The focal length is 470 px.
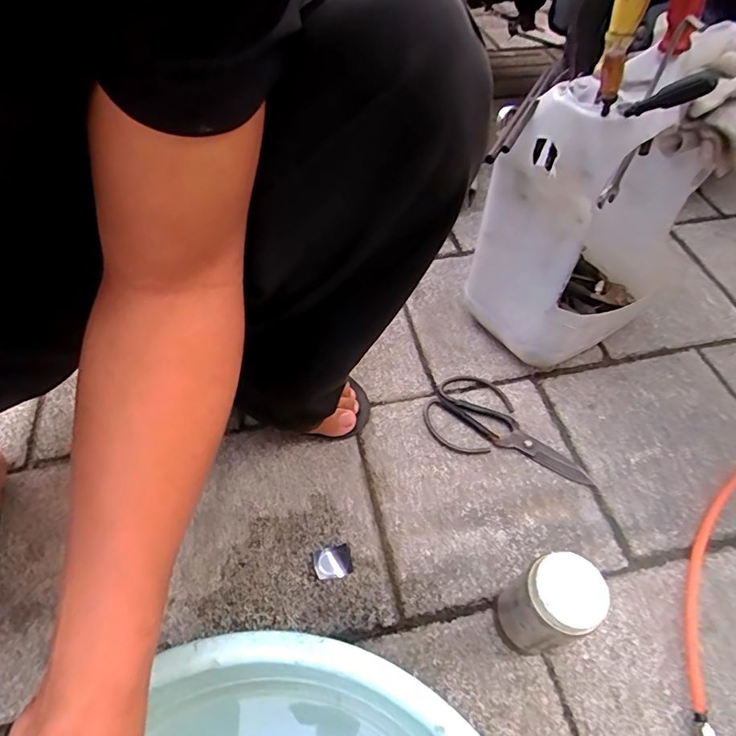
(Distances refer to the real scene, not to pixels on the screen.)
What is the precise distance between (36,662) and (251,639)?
0.898ft

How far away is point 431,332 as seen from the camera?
0.647m

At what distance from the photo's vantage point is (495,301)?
1.926 feet

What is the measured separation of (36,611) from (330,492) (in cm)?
30.6

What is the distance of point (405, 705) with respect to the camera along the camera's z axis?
0.291 m

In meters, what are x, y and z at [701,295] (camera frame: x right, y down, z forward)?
(0.498, -0.109, 0.695)

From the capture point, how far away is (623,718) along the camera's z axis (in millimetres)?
405

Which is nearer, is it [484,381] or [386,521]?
[386,521]

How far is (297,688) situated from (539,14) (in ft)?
3.725

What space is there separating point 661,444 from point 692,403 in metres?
0.084

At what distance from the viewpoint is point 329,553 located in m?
0.479

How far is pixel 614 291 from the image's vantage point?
652mm

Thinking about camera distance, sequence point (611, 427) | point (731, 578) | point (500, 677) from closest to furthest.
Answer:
point (500, 677)
point (731, 578)
point (611, 427)

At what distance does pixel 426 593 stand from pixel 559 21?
0.965 metres

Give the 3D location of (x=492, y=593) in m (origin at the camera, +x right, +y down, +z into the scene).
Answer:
(0.125, 0.225, 0.464)

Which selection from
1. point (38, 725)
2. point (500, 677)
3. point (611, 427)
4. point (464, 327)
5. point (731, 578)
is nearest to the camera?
point (38, 725)

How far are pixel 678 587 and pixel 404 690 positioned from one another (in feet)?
1.101

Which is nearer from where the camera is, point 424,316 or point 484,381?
point 484,381

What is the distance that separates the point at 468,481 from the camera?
1.744 feet

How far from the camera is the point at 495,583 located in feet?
1.540

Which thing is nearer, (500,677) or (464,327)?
(500,677)

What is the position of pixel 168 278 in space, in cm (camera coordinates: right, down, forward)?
(-10.7, -4.8, 24.9)

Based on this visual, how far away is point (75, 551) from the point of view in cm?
25.7
